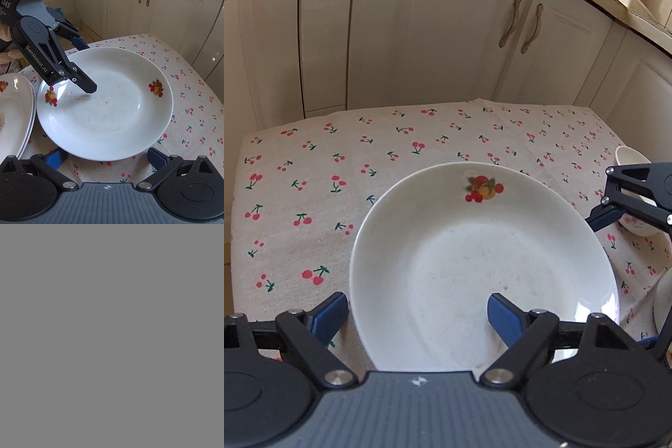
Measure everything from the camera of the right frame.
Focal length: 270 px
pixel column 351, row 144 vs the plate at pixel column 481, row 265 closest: The plate at pixel column 481, row 265
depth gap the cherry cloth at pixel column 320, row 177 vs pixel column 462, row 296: 1.1 inches
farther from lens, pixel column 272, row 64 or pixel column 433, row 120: Pixel column 272, row 64
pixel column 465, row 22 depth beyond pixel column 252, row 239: 11.4 inches
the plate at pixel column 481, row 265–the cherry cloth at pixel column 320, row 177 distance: 5.7 inches
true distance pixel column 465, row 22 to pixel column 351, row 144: 16.6 inches
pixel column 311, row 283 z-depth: 6.1 inches
